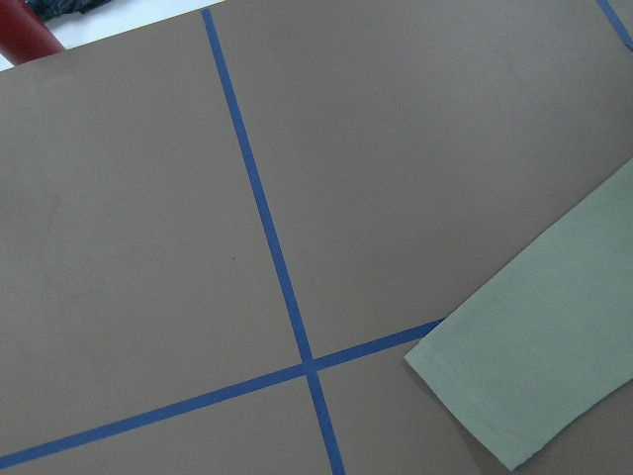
Prompt: So how far away from us is the spot at [215, 69] in this picture?
1) 103.4 centimeters
2) 48.2 centimeters
3) 22.4 centimeters
4) 221.8 centimeters
Response: 2)

Prompt: The spot at [425, 191] — depth?
1) 21.4 centimeters
2) 43.2 centimeters
Response: 2)

Prompt: Estimate the camera's range to the spot at [185, 104].
1) 33.6 centimeters
2) 47.2 centimeters
Response: 2)

Prompt: Please report the distance between the lens and the spot at [623, 55].
1) 45.8 centimeters
2) 11.4 centimeters
3) 22.9 centimeters
Response: 1)

Prompt: Estimate depth: the spot at [587, 60].
1) 173.2 centimeters
2) 336.5 centimeters
3) 89.1 centimeters
4) 45.9 centimeters
Response: 4)

Prompt: Please report the distance between the lens and the spot at [31, 89].
1) 29.7 centimeters
2) 48.8 centimeters
Response: 2)

